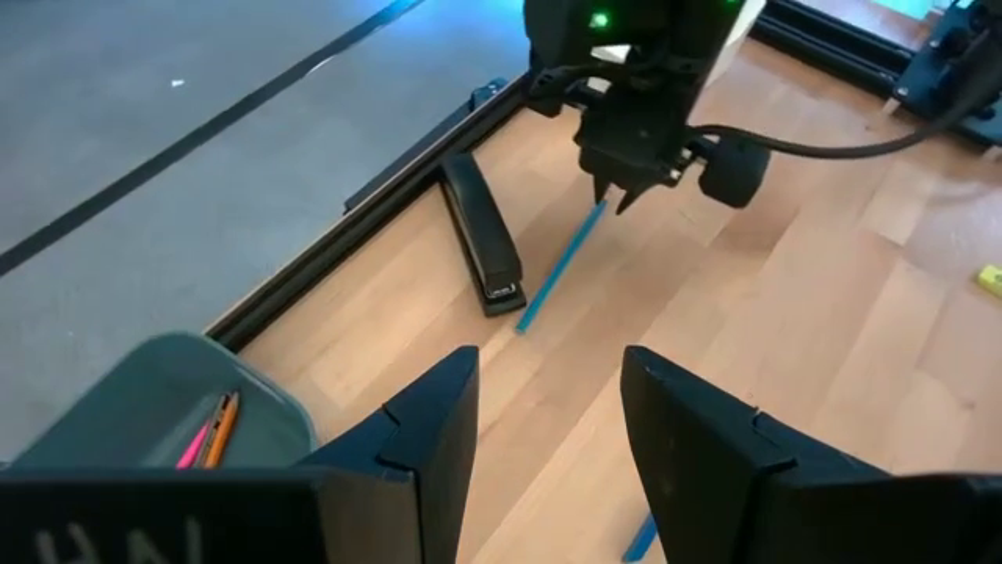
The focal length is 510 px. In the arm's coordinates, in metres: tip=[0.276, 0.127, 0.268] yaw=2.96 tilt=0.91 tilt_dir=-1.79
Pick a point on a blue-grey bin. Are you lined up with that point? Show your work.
Blue-grey bin: pixel (141, 390)
Going straight down, the gripper lands at: (498, 533)
Gap right in the picture ≈ -0.240 m
Gap up in the picture ≈ 0.076 m
Picture right, in the arm's axes = (cos(yaw), sin(yaw)) = (cos(2.96), sin(2.96)) = (-0.984, 0.181)
Picture up, in the arm's axes = (-sin(yaw), cos(yaw)) = (-0.181, -0.984)
Move = gap right × picture right + gap up × picture up = -0.240 × (-0.984, 0.181) + 0.076 × (-0.181, -0.984) = (0.222, -0.118) m
New position = tip + move = (0.276, 0.127) + (0.222, -0.118) = (0.498, 0.009) m
Length of the move = √(0.222² + (-0.118)²) = 0.251 m
Lined up (within 0.02 m)? 0.251 ≥ 0.02, so no
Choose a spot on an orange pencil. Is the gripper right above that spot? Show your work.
Orange pencil: pixel (224, 428)
Going straight down, the gripper lands at: (498, 533)
Gap right in the picture ≈ -0.199 m
Gap up in the picture ≈ 0.065 m
Picture right, in the arm's axes = (cos(yaw), sin(yaw)) = (cos(2.96), sin(2.96)) = (-0.984, 0.181)
Picture up, in the arm's axes = (-sin(yaw), cos(yaw)) = (-0.181, -0.984)
Move = gap right × picture right + gap up × picture up = -0.199 × (-0.984, 0.181) + 0.065 × (-0.181, -0.984) = (0.184, -0.100) m
New position = tip + move = (0.276, 0.127) + (0.184, -0.100) = (0.460, 0.027) m
Length of the move = √(0.184² + (-0.100)²) = 0.209 m
Lined up (within 0.02 m)? 0.209 ≥ 0.02, so no
